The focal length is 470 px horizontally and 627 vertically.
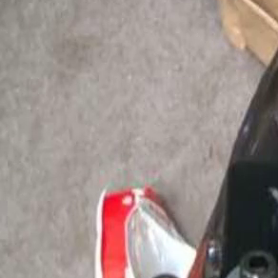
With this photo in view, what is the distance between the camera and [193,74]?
574 mm

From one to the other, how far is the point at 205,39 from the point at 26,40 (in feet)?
0.822

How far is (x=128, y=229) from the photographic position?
0.462 meters

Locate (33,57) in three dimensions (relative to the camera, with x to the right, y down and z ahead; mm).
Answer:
(-135, -80, 664)

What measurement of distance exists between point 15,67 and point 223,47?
0.919ft

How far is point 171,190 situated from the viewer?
0.522 meters

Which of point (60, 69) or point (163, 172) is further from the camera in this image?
point (60, 69)

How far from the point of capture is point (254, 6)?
506 millimetres

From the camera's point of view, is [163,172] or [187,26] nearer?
[163,172]

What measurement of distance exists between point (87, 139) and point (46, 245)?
0.105 m

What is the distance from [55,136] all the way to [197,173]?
18.6 centimetres

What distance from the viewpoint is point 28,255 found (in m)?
0.550

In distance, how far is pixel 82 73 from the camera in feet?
2.058

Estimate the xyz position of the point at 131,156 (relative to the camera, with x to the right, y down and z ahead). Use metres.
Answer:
(-0.007, 0.016, 0.558)

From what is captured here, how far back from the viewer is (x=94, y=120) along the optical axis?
0.593 metres

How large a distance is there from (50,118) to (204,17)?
0.216m

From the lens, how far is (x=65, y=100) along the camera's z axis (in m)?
0.619

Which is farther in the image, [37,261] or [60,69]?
[60,69]

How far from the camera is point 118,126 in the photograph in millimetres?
580

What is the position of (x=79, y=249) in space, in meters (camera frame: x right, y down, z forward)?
(-0.062, 0.091, 0.533)

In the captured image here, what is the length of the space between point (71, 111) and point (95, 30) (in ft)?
0.310
